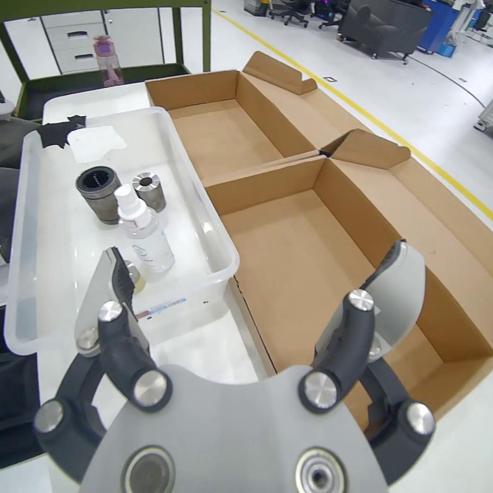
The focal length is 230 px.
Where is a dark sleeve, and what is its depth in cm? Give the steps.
Location: (95, 195)
Opposite edges: (88, 205), (121, 183)
Size in the image = sqrt((121 - 88)^2 + (205 - 183)^2) = 40 px
Physical size ≈ 5.2 cm
Distance from the camera = focal length * physical size / size in the image = 230 * 5.2 / 40 = 29.9 cm
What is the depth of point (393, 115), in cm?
197.3
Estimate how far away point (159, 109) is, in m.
0.345
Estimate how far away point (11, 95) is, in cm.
157.3
